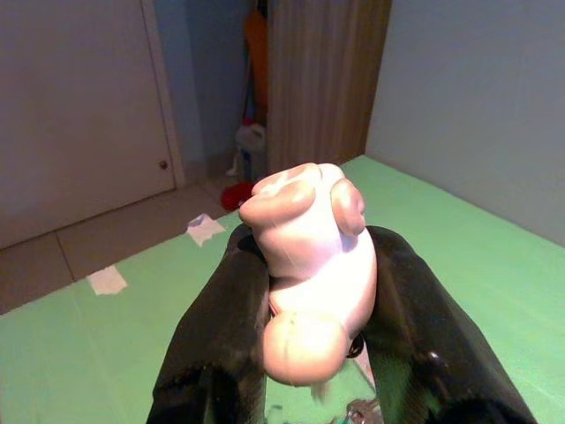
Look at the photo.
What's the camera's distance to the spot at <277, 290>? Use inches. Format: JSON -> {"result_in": 3.0}
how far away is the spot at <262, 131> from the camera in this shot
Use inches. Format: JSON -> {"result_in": 50.1}
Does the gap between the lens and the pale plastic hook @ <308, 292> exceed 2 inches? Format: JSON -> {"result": true}
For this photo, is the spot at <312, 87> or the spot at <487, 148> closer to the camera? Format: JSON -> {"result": "spot at <487, 148>"}
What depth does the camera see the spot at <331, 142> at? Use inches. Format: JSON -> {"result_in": 36.3}
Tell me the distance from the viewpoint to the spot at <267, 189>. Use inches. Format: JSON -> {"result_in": 3.1}
